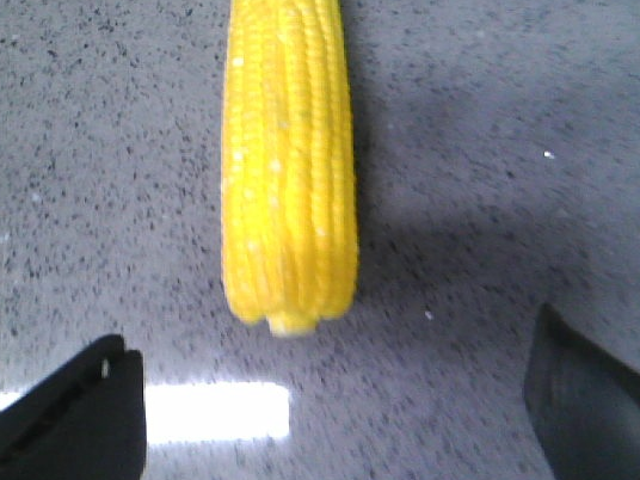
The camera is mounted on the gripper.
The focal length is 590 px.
Estimate the distance that separates the spot at column 228, row 325 and the corn at column 288, row 142. Give it in cm. 8.5 cm
What is the direct line distance between the spot at column 478, row 184 and the spot at column 4, row 387, in cm? 21.4 cm
The spot at column 462, row 466: how much farther than the corn at column 288, row 142, in cm? 3.8 cm
If I drew a straight line from the spot at column 245, row 192 to the spot at column 29, row 208, how long would it be, in cm? 10.5 cm
What's the camera's distance to the spot at column 245, row 192, in cm? 20.7 cm
What distance is there between the spot at column 462, row 466 and the spot at column 411, row 124, in cm? 14.3 cm
From the camera, how far is the spot at column 228, row 325, in cm? 24.8 cm
